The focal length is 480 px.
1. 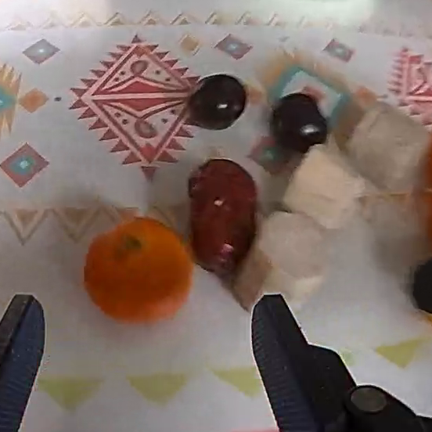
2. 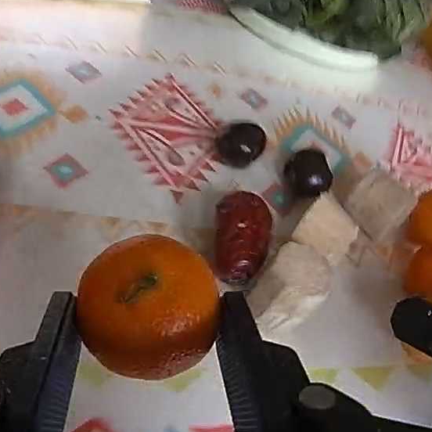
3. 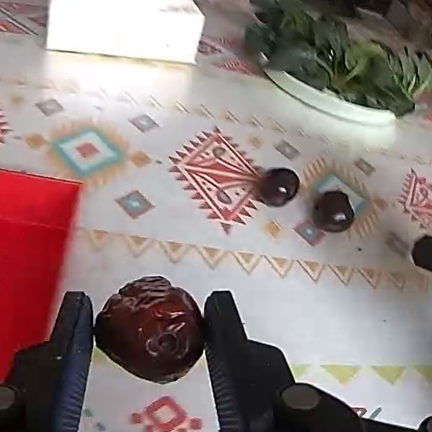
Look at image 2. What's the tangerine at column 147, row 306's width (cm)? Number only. 3.3
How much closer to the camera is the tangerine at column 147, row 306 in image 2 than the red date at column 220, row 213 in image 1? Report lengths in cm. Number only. 6.6
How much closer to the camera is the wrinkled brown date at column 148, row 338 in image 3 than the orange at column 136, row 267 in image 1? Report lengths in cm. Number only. 4.3
